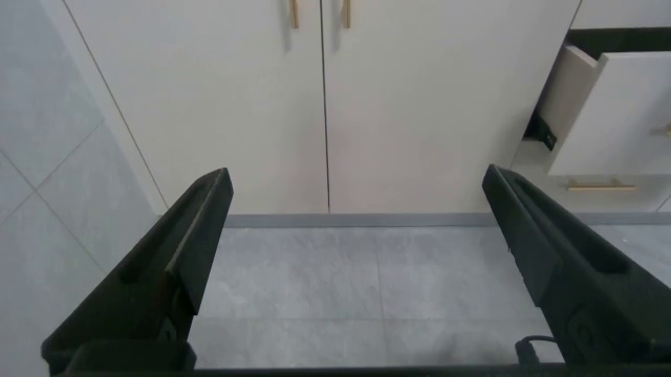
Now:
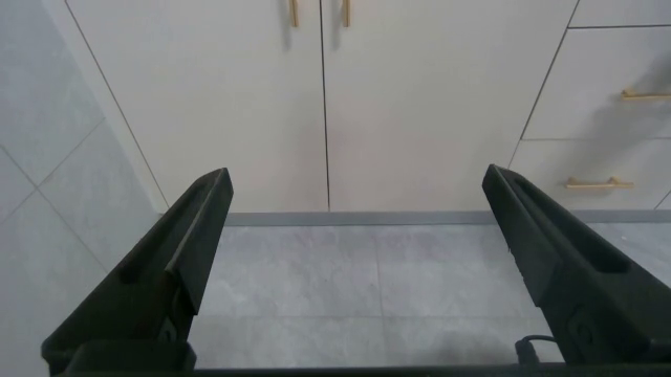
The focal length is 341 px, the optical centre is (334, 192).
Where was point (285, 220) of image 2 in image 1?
[285, 222]
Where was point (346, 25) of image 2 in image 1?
[347, 26]
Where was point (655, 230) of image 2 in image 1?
[657, 232]
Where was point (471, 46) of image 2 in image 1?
[472, 48]
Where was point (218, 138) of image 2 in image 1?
[218, 140]
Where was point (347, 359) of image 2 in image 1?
[347, 362]
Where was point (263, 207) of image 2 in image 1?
[263, 209]
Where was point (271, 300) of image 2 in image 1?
[270, 302]
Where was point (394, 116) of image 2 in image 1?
[395, 118]
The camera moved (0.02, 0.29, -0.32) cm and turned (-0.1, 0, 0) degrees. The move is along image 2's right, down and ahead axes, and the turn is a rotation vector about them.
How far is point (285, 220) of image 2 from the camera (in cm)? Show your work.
In image 1: (285, 222)
Lens distortion: small
Corrected for the turn = (285, 222) rotated by (0.1, 0, 0) degrees = (285, 221)
Disparity in y = 221 - 220 = 1 px, too small to triangulate
Depth ≈ 102.4 cm
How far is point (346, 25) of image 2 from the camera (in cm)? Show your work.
In image 1: (347, 26)
Lens distortion: small
Corrected for the turn = (347, 26) rotated by (0.1, 0, 0) degrees = (347, 25)
Disparity in x = 347 - 346 = 1 px, too small to triangulate
Depth ≈ 54.1 cm
